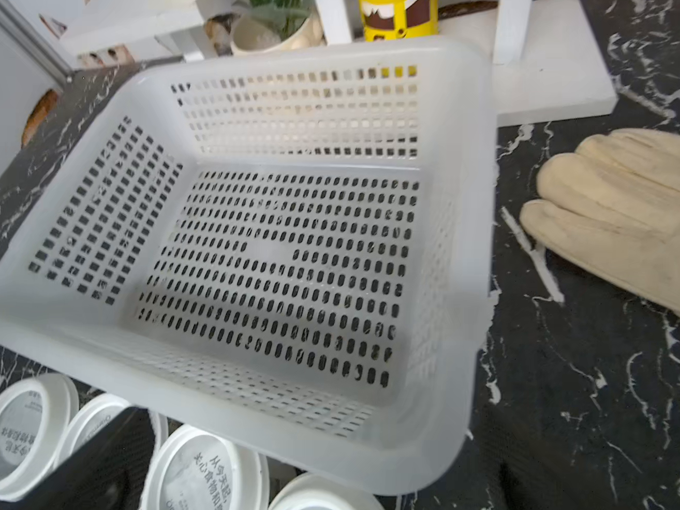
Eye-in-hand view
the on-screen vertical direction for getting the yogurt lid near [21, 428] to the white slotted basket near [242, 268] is up
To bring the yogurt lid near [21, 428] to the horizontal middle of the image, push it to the right.
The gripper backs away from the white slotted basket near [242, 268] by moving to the right.
